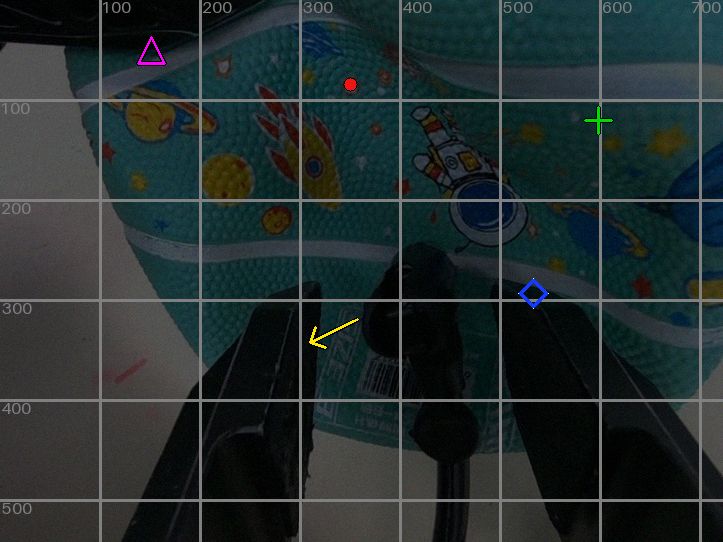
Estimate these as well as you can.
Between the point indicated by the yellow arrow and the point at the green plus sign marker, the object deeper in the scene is the point indicated by the yellow arrow.
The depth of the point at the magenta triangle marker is 10.0 cm.
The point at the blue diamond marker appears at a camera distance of 8.3 cm.
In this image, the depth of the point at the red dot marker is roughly 10.3 cm.
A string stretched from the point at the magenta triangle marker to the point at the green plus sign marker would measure 9.4 cm.
